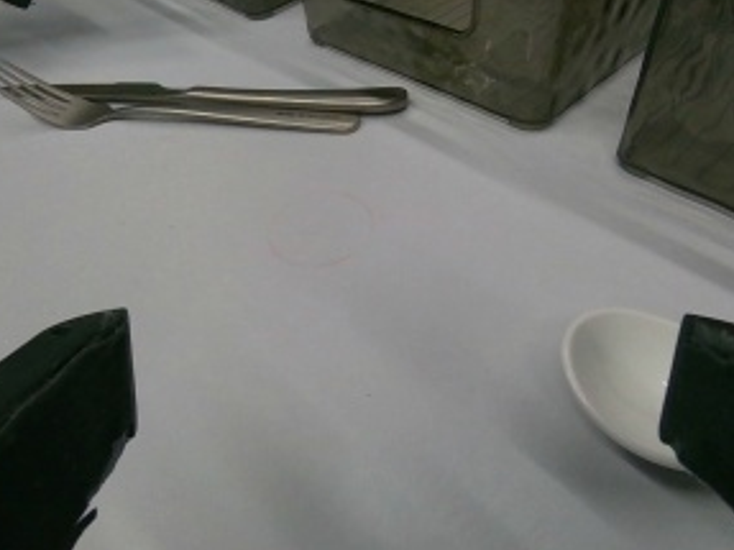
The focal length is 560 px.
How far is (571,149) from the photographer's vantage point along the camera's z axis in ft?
0.727

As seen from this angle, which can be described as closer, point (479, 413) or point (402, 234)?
point (479, 413)

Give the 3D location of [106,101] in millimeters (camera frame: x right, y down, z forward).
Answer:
(-135, -90, 281)

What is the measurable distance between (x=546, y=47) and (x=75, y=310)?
195 mm

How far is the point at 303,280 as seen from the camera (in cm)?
19.0

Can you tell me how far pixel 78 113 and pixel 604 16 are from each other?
0.244 metres

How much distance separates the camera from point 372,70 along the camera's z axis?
0.909ft

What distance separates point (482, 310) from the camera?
174 mm

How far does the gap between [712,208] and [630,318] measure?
0.239 ft

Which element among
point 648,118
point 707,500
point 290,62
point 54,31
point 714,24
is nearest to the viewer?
point 707,500

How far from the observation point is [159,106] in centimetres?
27.2

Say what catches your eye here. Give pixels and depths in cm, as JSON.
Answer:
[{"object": "white spoon", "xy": [622, 382], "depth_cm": 14.8}]

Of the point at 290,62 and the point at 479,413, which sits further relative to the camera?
the point at 290,62

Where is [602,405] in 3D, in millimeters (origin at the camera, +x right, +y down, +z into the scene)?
(59, 33, 142)

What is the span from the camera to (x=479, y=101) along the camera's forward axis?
0.791ft

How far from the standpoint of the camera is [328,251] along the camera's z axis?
0.647ft

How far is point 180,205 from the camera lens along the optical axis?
0.732 ft
